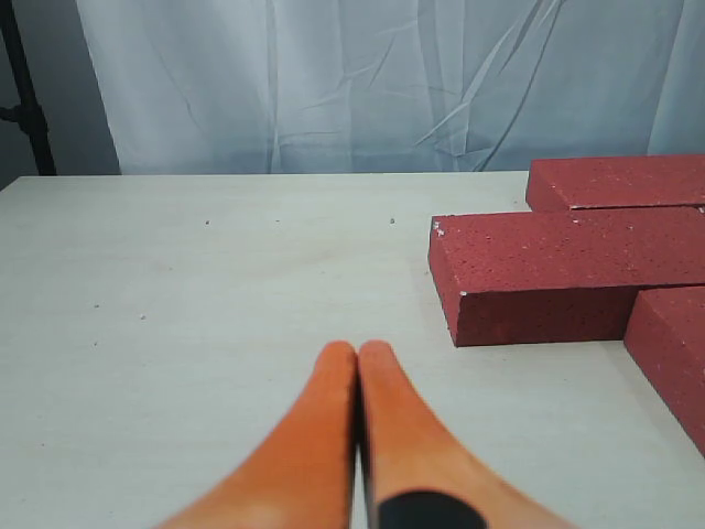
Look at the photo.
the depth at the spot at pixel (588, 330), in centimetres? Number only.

40.4

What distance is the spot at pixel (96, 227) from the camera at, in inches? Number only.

22.7

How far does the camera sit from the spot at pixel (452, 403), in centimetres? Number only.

35.7

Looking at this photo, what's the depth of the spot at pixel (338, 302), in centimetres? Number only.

45.4

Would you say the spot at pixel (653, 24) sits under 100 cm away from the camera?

yes

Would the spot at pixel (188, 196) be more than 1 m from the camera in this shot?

no

